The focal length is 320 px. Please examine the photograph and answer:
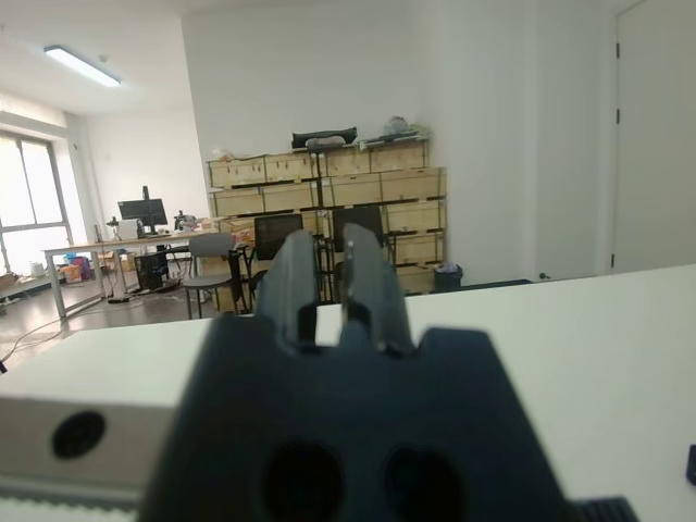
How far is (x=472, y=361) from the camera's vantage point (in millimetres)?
59

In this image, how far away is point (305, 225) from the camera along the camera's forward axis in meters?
2.797

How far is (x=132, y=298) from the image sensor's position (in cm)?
390.7

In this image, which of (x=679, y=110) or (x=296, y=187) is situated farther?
(x=296, y=187)

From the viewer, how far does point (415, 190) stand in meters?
2.741

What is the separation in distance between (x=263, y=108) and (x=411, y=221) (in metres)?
1.667

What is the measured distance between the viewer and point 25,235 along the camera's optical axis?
428.8 cm

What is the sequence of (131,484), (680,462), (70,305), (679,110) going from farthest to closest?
1. (70,305)
2. (679,110)
3. (680,462)
4. (131,484)

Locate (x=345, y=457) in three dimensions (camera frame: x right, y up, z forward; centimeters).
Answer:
(0.2, -2.7, 4.4)

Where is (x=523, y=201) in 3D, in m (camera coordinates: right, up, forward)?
(1.515, 0.473, 2.493)

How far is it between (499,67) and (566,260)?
151.3 centimetres

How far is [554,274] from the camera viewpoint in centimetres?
245.4

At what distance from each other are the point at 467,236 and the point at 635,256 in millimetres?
1047

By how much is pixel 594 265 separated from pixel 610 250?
0.176m

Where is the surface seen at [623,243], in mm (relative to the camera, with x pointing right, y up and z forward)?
(1971, 130, 2118)

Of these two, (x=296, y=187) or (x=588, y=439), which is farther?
(x=296, y=187)

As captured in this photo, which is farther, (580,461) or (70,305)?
(70,305)

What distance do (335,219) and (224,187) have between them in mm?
1100

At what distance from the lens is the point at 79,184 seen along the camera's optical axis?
4818 millimetres

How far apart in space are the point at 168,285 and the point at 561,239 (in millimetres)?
4303

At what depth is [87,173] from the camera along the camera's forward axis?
192.40 inches

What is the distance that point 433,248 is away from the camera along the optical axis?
281.4cm

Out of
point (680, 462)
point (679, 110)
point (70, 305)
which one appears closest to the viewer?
point (680, 462)
